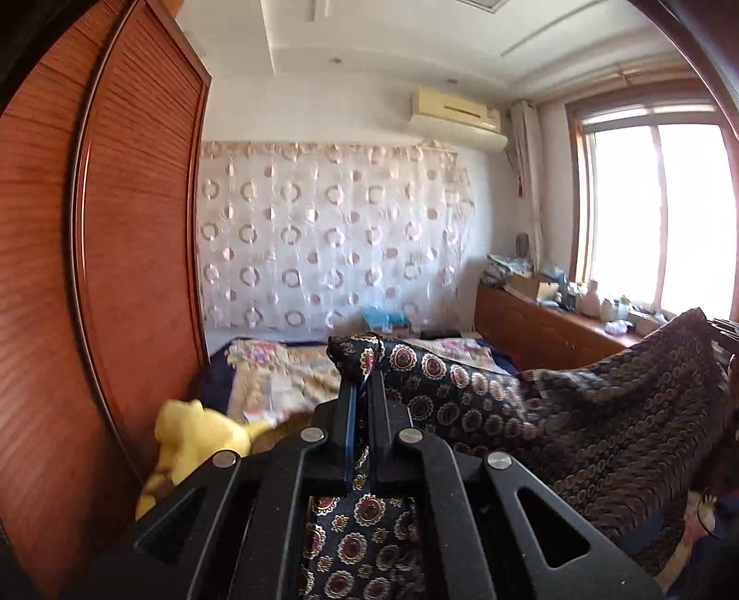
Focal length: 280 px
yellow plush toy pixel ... (194, 434)
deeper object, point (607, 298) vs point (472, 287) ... point (472, 287)
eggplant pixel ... not in view
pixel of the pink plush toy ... not visible
